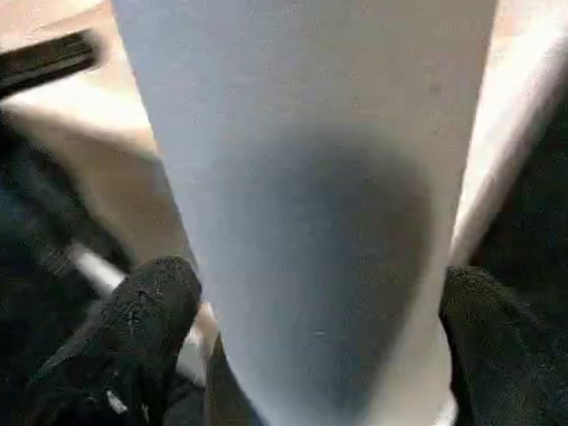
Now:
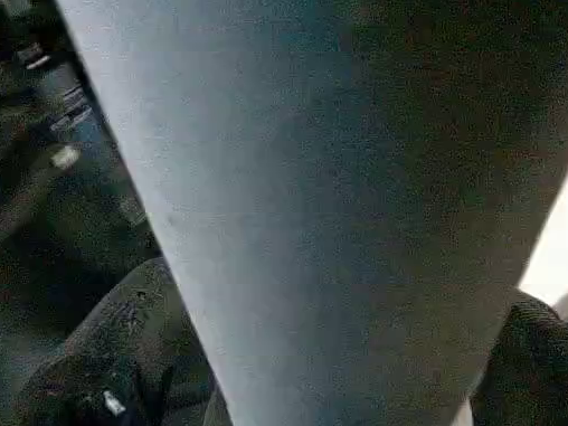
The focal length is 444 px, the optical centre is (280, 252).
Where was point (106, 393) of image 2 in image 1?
on the gripper
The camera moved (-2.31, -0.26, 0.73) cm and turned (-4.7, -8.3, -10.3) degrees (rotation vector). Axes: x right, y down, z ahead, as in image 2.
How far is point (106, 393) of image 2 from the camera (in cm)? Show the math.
Same point in image 1: it moves with the camera, so can't triangulate
Depth by eye ≈ 6.8 cm
